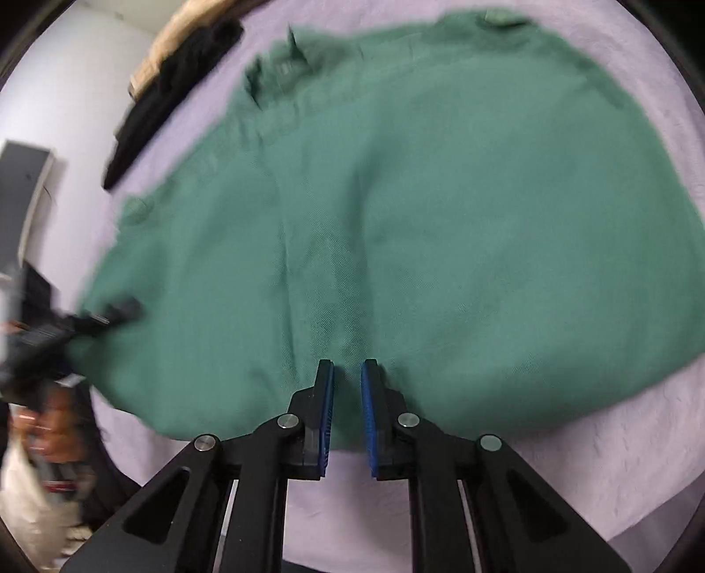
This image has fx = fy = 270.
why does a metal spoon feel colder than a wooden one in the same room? Metal conducts heat away from your hand faster than wood does.
Guess how far the surface at (x=502, y=393) is from the lens. I need it in cm. Return JSON. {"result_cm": 8.1}
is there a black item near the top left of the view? Yes, a black item is lying near the top left.
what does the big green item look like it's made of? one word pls Fabric
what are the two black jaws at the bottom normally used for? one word Gripping
Compute the depth of the green garment at (x=419, y=221) in camera coordinates. I need it in cm. Return JSON. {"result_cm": 10.4}
